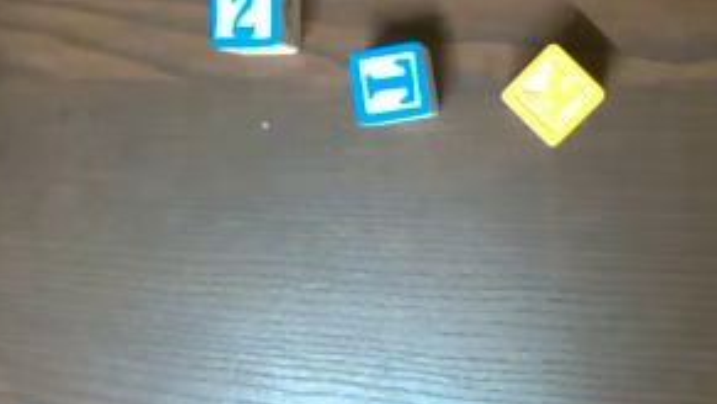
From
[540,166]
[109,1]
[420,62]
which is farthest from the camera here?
[109,1]

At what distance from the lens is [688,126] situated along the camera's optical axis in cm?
32.9

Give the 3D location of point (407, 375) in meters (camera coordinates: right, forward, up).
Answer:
(0.023, 0.365, -0.078)

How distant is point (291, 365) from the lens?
1.237 feet

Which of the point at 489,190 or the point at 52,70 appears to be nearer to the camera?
the point at 489,190

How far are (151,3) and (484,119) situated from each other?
0.162 m

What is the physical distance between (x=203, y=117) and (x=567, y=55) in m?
0.168

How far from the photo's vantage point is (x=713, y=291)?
333 mm

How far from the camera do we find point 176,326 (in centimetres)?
38.7

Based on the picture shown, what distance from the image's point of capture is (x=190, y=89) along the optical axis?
374 millimetres

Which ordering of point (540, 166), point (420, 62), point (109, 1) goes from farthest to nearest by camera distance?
1. point (109, 1)
2. point (540, 166)
3. point (420, 62)

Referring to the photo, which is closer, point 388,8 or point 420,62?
point 420,62

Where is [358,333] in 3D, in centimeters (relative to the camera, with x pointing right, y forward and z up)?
(0.1, 36.8, -5.9)

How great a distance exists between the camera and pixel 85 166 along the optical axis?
389 millimetres

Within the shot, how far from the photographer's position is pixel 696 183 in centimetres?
33.0

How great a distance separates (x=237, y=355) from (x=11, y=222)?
0.127 m

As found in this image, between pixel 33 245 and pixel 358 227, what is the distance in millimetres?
159

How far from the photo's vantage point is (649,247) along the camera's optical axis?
337mm

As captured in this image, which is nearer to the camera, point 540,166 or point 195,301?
point 540,166

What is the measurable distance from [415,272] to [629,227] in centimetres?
9.6

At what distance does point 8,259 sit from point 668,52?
32.1 centimetres

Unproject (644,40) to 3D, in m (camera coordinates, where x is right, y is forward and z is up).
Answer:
(0.122, 0.329, 0.069)

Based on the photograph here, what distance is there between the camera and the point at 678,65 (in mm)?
327
